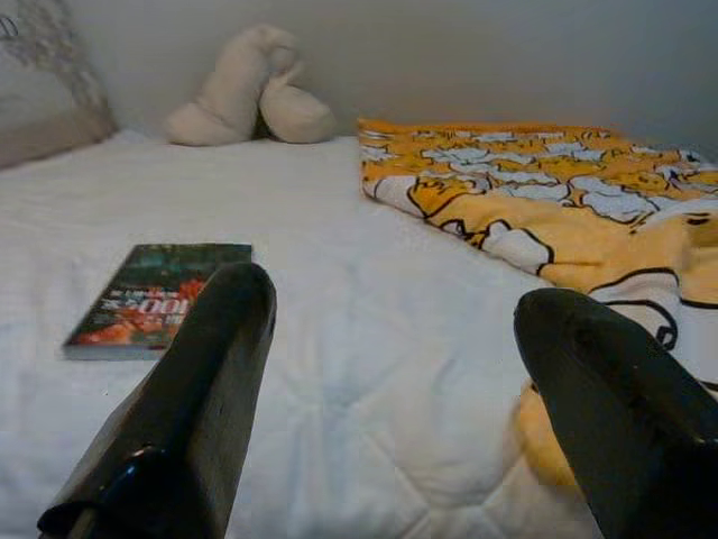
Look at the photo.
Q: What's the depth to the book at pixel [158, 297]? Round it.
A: 45 cm
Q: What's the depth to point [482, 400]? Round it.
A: 34 cm
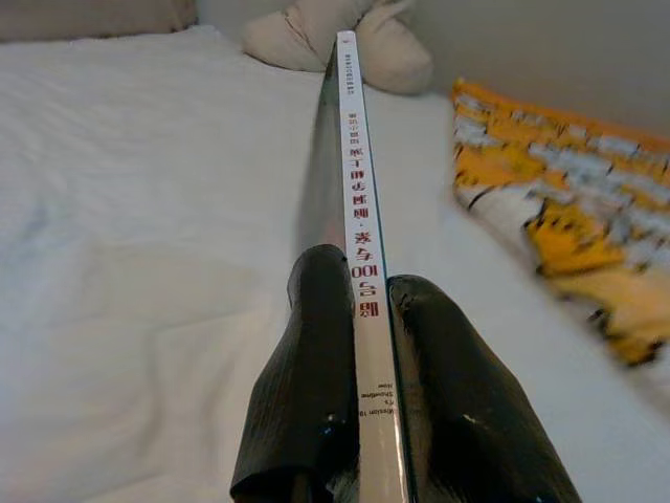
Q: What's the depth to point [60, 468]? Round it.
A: 20 cm
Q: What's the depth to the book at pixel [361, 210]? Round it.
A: 11 cm
